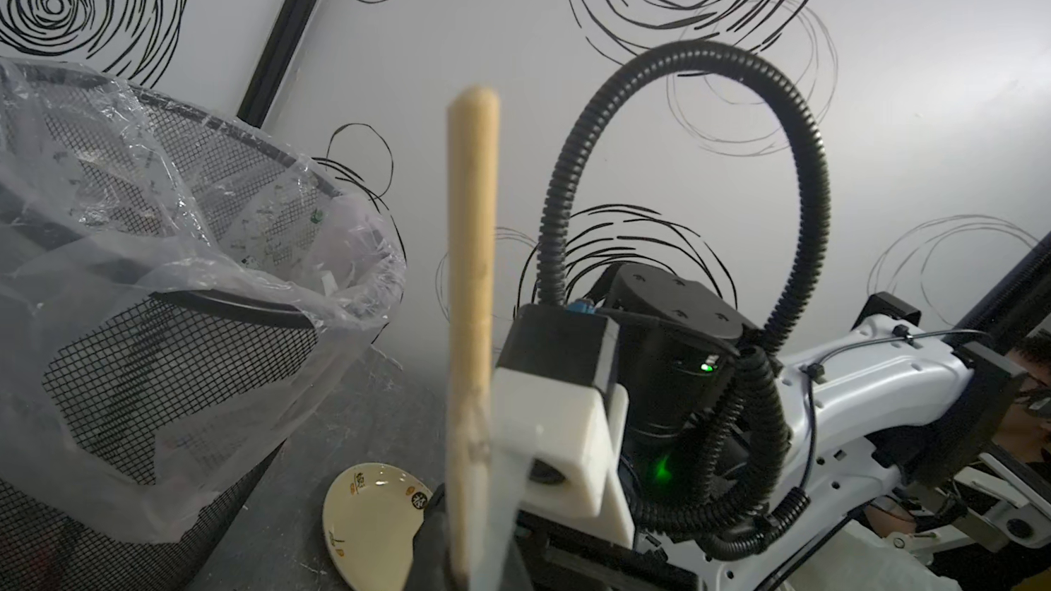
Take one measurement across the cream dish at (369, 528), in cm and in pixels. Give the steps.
Physical span ≈ 12.7 cm
Edges: (350, 587), (389, 464)
Apparent span = √((389 - 350)² + (587 - 464)²) = 129 px
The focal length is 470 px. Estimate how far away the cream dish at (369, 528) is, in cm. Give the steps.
Distance from the camera = focal length · physical span / apparent span = 470 · 12.7 / 129 = 46.3 cm
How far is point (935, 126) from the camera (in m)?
0.582
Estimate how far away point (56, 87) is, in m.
0.277
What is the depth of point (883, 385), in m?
0.303
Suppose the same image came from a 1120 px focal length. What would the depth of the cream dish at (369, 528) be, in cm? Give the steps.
Distance from the camera = focal length · physical span / apparent span = 1120 · 12.7 / 129 = 110.3 cm
